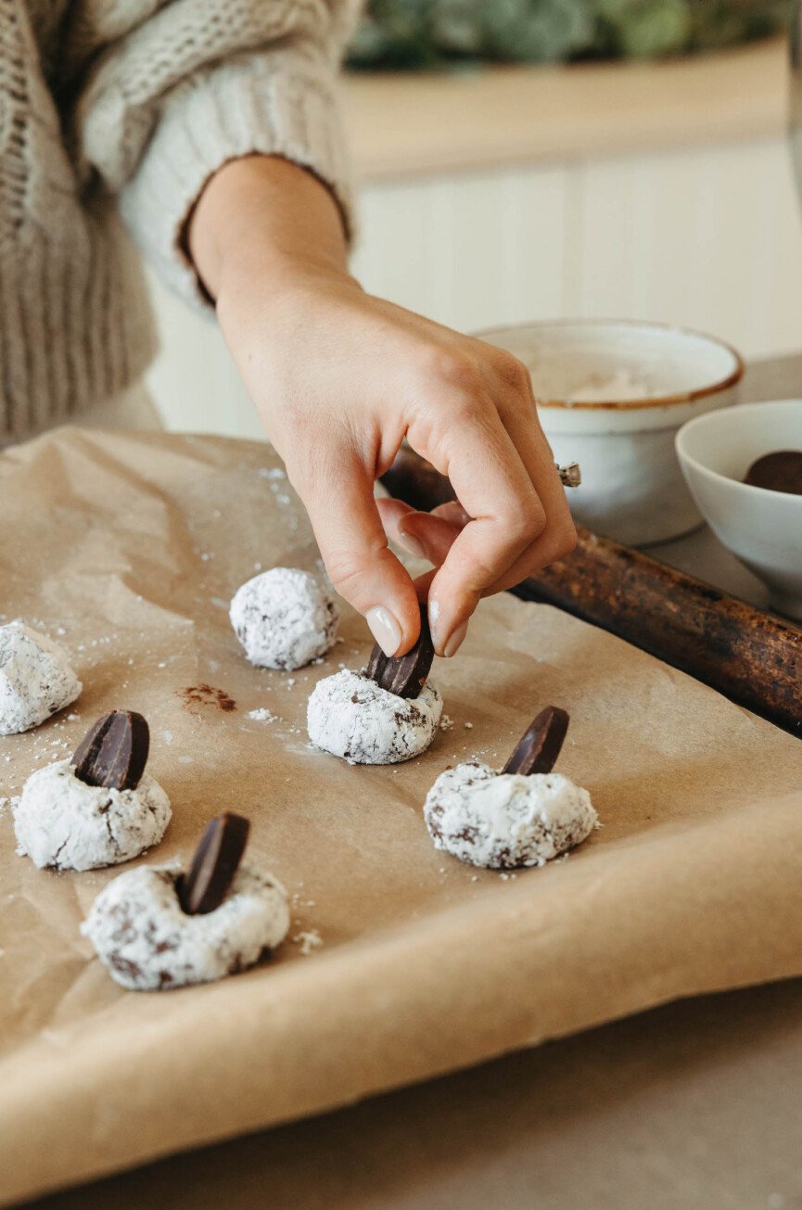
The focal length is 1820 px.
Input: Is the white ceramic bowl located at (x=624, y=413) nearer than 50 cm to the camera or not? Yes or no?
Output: No
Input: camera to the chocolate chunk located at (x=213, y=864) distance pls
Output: Around 53.2 cm
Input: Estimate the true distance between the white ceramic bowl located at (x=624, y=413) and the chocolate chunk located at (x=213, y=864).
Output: Around 27.9 cm
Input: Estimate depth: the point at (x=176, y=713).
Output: Around 65.8 cm
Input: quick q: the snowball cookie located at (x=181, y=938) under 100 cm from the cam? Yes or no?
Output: Yes
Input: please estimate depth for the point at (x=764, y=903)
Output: Around 52.5 cm
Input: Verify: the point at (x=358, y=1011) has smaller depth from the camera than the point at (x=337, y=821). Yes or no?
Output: Yes
